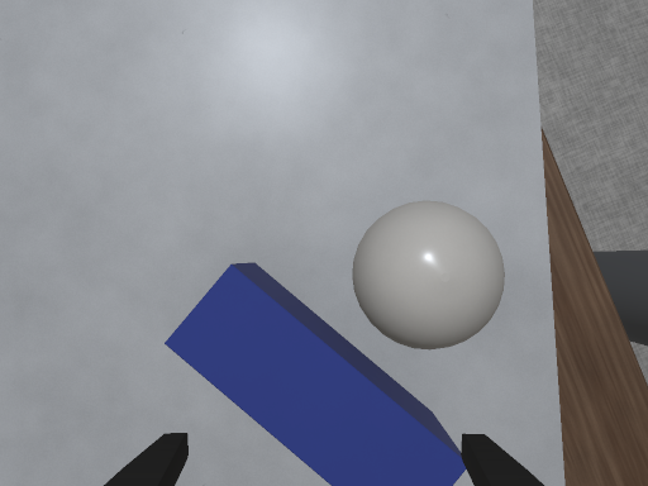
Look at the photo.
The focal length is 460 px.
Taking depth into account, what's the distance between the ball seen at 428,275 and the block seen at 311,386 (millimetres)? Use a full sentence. Between the ball seen at 428,275 and the block seen at 311,386, the distance is 62 mm.
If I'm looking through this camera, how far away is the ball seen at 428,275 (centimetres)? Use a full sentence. The distance between the lens and the ball seen at 428,275 is 17.6 cm.
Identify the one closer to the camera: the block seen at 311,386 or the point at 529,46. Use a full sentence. Measured from the camera, the closer of the block seen at 311,386 and the point at 529,46 is the block seen at 311,386.
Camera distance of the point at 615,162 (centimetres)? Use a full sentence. The estimated depth of the point at 615,162 from the camera is 88.6 cm.
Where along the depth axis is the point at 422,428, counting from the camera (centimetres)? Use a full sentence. Seen from the camera, the point at 422,428 lies at a depth of 17.8 cm.
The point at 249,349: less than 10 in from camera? yep
